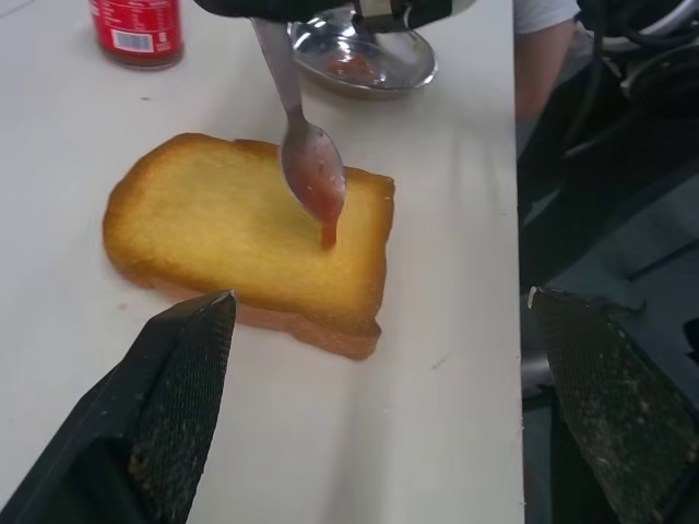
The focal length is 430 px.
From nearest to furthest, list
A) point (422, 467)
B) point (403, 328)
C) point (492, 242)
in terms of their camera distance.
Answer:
point (422, 467), point (403, 328), point (492, 242)

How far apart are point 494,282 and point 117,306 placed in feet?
0.65

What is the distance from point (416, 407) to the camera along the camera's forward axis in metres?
0.19

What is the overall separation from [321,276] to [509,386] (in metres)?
0.11

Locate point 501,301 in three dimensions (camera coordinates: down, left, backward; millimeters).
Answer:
(21, -86, -242)

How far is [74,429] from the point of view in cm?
5.7

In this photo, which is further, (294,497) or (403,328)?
(403,328)

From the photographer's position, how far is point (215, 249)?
0.642 feet

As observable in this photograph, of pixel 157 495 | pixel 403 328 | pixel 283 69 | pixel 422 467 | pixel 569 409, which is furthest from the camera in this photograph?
pixel 403 328

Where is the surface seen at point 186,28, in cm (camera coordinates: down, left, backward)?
(-18.5, 12.8, -33.5)

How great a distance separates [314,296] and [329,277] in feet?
0.04

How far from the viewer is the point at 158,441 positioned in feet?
0.20

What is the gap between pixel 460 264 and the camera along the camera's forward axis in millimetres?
253

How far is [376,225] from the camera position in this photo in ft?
0.74

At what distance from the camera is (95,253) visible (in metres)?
0.20

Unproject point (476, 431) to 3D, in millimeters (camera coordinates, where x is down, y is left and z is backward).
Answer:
(76, -58, -193)

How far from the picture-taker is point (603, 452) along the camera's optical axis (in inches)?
2.92

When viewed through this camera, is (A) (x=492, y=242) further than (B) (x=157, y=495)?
Yes

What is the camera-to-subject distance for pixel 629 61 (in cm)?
31.2

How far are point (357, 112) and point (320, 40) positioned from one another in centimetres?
9.4

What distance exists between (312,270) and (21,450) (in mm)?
127

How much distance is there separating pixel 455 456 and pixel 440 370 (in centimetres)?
3.9

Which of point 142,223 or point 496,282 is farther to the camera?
point 496,282
